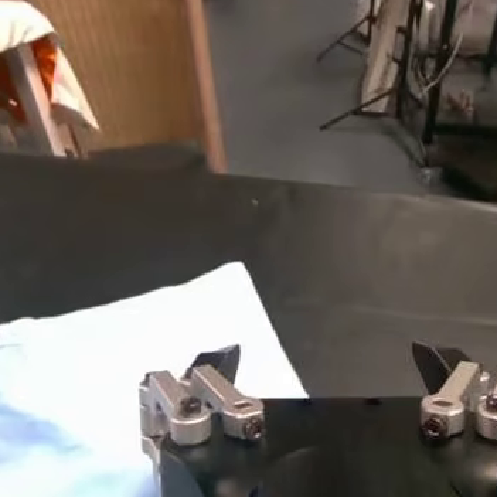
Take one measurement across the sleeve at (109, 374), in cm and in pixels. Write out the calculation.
Real size ≈ 14.9 cm
Endpoints: (18, 399), (274, 331)
Apparent size = sqrt((274 - 18)^2 + (399 - 331)^2) = 265 px
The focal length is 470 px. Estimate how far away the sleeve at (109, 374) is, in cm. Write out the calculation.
Depth = focal length * real size / apparent size = 470 * 14.9 / 265 = 26.4 cm
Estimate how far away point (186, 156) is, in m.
1.880
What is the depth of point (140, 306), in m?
0.312
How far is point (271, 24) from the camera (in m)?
3.771
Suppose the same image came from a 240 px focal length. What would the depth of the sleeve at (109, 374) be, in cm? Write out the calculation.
Depth = focal length * real size / apparent size = 240 * 14.9 / 265 = 13.5 cm
